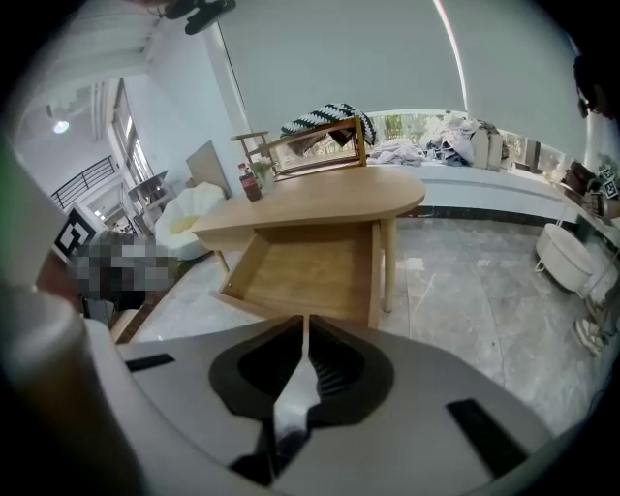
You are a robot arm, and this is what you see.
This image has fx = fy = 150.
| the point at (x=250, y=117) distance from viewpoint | 1050 millimetres |
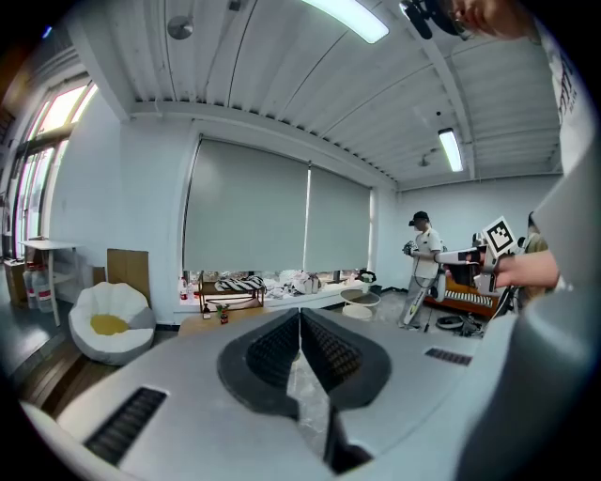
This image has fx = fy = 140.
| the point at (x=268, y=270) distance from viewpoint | 2044 millimetres |
